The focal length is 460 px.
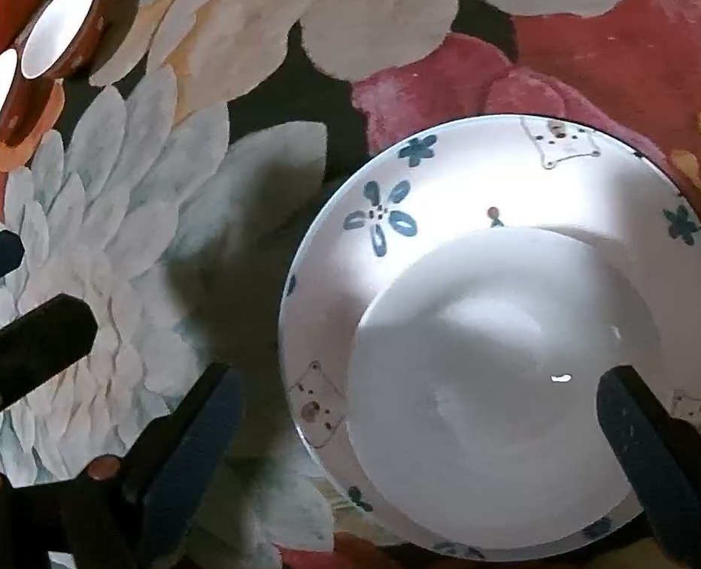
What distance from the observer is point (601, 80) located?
218 mm

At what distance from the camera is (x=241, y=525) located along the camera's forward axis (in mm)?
265

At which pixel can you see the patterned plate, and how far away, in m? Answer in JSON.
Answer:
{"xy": [422, 194], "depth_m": 0.204}

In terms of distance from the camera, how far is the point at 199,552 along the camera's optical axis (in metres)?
0.276

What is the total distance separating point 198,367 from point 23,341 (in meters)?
0.189

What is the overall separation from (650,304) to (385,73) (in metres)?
0.199

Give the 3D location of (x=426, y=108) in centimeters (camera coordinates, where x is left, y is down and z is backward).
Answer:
(-4.2, -10.1, -25.0)

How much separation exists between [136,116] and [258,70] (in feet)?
0.382

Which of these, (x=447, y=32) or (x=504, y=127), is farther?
(x=447, y=32)

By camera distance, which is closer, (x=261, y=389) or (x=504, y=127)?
(x=504, y=127)

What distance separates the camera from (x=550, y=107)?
0.744 ft

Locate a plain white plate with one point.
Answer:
[497,374]

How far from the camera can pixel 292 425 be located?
0.847 ft

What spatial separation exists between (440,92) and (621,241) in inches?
5.33

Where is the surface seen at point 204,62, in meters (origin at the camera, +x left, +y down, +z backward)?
(0.115, -0.164, -0.311)

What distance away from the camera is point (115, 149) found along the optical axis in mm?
333

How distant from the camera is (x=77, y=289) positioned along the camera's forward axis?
33.3cm

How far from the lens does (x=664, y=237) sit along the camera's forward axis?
0.166m

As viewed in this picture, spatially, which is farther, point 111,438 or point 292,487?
point 111,438
